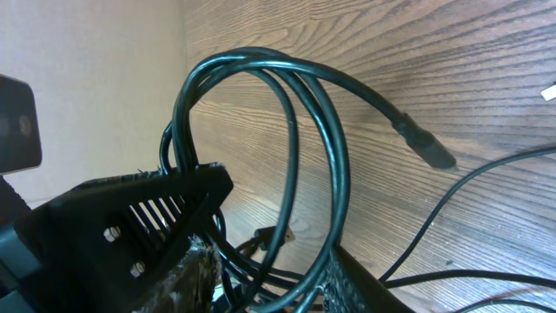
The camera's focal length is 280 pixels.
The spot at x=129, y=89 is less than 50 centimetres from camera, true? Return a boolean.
false
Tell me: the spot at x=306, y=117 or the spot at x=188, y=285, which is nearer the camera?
the spot at x=188, y=285
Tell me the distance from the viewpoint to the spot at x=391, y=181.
roughly 29.9 centimetres
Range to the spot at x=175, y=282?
roughly 6.6 centimetres
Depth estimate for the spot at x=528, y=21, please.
roughly 19.2 centimetres
